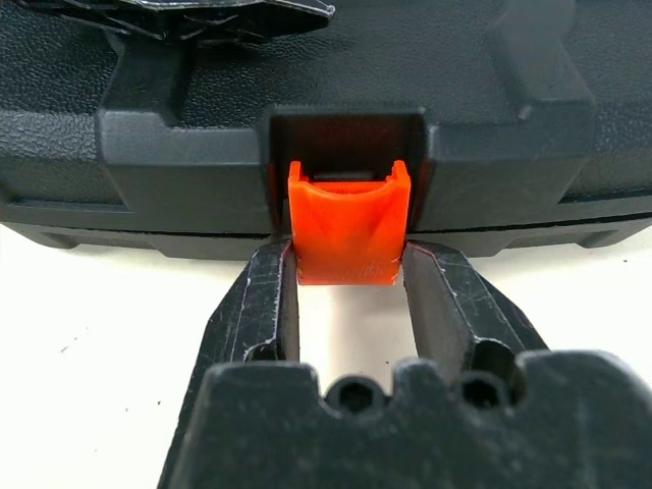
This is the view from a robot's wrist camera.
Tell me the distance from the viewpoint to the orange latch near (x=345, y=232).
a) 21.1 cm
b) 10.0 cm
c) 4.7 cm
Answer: b
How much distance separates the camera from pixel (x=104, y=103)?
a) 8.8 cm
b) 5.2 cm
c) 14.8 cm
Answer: a
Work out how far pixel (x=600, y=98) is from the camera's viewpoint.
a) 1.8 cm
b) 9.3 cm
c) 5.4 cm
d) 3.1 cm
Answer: b
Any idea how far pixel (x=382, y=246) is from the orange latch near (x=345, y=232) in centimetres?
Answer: 1.1 cm
